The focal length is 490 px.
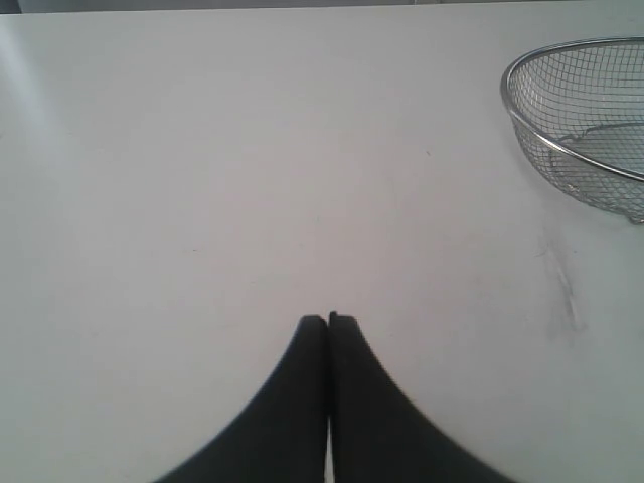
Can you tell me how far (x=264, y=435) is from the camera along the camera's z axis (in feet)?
0.230

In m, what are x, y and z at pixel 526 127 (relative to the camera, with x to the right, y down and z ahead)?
(0.132, -0.059, 0.319)

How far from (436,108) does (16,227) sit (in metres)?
0.352

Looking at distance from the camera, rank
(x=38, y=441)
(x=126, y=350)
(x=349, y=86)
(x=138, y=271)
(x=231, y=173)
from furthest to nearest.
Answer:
(x=349, y=86), (x=231, y=173), (x=138, y=271), (x=126, y=350), (x=38, y=441)

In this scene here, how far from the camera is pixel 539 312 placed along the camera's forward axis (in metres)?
0.281

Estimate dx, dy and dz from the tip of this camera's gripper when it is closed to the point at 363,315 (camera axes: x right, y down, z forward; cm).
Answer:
(2.3, 2.2, 15.8)

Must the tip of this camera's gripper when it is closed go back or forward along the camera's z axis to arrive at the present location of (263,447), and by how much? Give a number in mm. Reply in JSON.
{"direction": "back", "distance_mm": 53}

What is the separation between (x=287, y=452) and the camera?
0.066 meters

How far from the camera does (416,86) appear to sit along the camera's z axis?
0.497 metres

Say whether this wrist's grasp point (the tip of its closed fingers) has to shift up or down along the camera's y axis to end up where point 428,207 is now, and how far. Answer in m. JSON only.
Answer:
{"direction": "up", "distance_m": 0.040}

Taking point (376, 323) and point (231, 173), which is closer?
point (376, 323)

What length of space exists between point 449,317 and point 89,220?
24.4 cm

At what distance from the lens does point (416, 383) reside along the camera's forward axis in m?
0.246

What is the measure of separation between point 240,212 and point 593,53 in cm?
33.5

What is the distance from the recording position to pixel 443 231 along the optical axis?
0.332 metres

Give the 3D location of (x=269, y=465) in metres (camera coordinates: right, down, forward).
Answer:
(-0.006, 0.031, 0.062)

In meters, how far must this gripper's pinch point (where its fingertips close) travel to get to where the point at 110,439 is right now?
0.157

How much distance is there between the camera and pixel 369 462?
6.3cm

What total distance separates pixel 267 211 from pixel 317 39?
322 millimetres

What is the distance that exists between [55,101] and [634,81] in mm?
524

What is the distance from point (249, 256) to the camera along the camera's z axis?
31.4 centimetres

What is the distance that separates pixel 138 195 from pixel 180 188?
0.098ft

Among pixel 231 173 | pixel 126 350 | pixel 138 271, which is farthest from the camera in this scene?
pixel 231 173

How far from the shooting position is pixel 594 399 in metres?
0.241

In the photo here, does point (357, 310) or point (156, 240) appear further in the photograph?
point (156, 240)

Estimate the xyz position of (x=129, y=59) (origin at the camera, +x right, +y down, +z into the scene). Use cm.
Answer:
(-20.9, -17.4, 54.5)

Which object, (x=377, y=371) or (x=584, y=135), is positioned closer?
(x=377, y=371)
